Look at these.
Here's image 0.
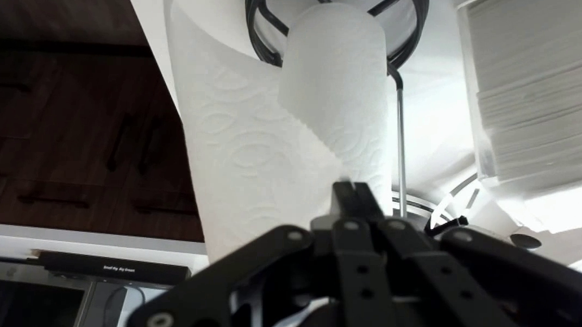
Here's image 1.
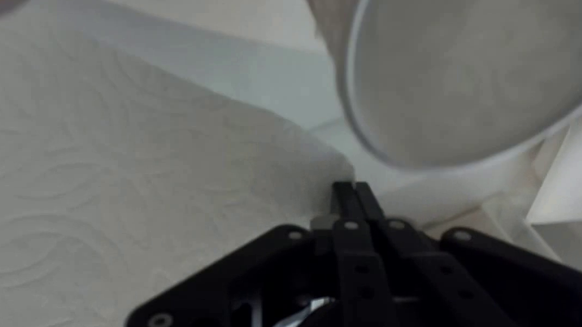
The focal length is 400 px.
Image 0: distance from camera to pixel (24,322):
1.382 m
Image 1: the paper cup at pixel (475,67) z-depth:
0.125 m
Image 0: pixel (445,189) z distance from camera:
0.660 m
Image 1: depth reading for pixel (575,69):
0.118 m
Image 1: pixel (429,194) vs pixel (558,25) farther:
Pixel (429,194)
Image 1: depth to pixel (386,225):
0.128 m
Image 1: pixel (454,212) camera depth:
0.366 m
